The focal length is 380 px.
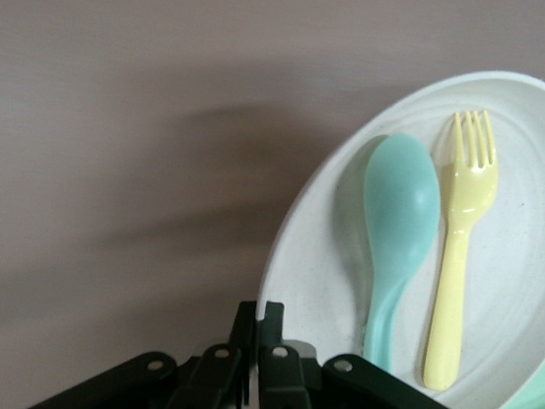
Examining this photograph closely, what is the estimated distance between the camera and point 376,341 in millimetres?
187

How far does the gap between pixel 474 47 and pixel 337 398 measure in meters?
0.294

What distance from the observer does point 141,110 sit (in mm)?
228

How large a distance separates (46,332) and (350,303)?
0.189 metres

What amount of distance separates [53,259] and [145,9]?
0.515 feet

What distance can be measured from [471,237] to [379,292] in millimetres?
68

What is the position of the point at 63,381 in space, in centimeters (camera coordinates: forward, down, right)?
(25.3, 11.5, -13.6)

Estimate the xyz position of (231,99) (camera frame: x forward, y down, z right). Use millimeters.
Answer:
(243, -67, -26)

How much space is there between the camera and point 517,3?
29.6 cm

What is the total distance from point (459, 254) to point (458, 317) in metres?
0.037

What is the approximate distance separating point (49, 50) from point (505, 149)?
0.804 feet

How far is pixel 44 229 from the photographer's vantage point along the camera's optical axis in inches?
8.95

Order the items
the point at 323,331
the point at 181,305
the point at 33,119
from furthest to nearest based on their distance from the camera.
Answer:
the point at 181,305
the point at 33,119
the point at 323,331

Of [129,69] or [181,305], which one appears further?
[181,305]

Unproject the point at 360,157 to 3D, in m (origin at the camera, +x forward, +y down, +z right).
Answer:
(0.168, -0.021, 0.039)

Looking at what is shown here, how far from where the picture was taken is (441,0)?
10.76 inches

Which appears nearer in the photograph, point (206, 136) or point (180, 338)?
point (206, 136)

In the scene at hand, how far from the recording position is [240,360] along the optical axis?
120 millimetres

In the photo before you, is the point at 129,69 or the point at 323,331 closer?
the point at 323,331

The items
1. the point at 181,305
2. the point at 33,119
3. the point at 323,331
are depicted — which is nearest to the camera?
the point at 323,331

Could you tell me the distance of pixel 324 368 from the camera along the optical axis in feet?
0.366

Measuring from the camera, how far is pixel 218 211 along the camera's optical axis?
0.258m

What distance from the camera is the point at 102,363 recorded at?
0.845ft
